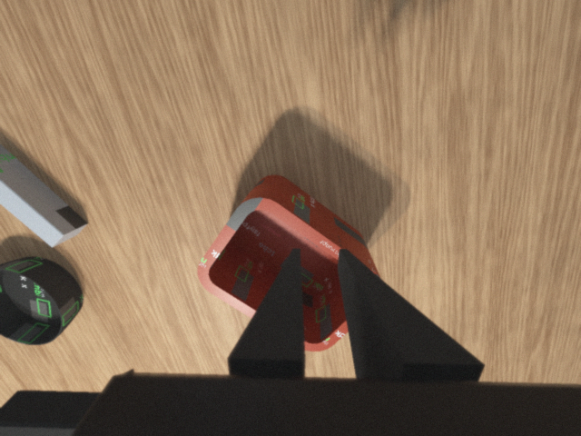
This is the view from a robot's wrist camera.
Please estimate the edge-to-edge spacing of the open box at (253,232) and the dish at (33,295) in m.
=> approx. 0.190 meters
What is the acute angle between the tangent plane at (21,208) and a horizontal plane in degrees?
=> approx. 0 degrees
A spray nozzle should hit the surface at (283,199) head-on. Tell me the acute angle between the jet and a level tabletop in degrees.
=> approx. 0 degrees
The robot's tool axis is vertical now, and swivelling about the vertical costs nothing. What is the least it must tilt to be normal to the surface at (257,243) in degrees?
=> approx. 0 degrees
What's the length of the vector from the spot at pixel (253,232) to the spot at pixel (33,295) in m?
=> approx. 0.285 meters
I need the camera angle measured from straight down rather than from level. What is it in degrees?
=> approx. 21 degrees
